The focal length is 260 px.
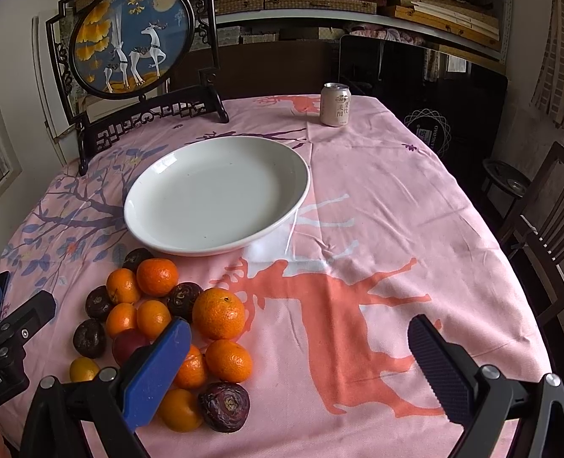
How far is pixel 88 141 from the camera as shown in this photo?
492mm

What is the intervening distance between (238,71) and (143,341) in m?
1.240

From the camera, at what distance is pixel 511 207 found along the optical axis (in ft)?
3.513

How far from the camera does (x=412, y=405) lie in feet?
0.504

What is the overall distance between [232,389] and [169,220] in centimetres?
23.3

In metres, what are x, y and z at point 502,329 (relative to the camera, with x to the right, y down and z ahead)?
(0.223, 0.099, 0.179)

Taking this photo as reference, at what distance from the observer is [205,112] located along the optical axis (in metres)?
0.612

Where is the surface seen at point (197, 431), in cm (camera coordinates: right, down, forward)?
(-7.1, 15.7, 15.2)

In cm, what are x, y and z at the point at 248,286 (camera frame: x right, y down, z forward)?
(-3.4, 5.7, 25.4)

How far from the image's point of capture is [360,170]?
1.284 feet

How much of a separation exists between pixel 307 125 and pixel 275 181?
0.226 m

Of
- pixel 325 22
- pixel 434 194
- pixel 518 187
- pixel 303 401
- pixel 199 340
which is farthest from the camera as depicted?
pixel 325 22

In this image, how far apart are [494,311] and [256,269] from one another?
263 mm

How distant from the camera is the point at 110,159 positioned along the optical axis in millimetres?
496

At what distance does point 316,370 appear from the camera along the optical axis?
190mm

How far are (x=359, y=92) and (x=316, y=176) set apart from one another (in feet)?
3.045

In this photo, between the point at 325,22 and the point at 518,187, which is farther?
the point at 325,22

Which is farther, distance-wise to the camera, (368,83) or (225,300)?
(368,83)

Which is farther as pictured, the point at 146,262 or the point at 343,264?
the point at 343,264

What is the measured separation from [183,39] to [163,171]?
14.41 inches

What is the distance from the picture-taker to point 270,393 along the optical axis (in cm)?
17.8

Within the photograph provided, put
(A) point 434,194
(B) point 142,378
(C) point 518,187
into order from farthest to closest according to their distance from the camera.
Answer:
(C) point 518,187
(A) point 434,194
(B) point 142,378

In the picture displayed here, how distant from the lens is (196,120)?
23.53 inches
